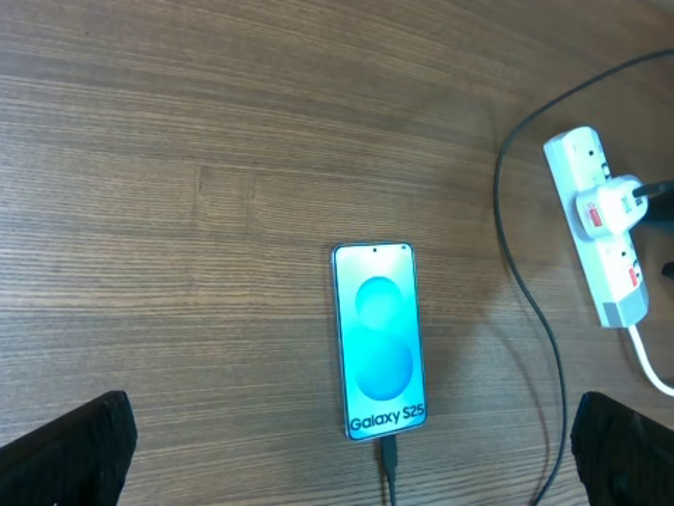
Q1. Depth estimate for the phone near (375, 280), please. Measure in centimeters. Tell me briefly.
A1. The depth of the phone near (375, 280) is 35.4 centimeters.

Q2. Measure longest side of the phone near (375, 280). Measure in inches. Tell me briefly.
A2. Taking its longest dimension, the phone near (375, 280) measures about 5.7 inches.

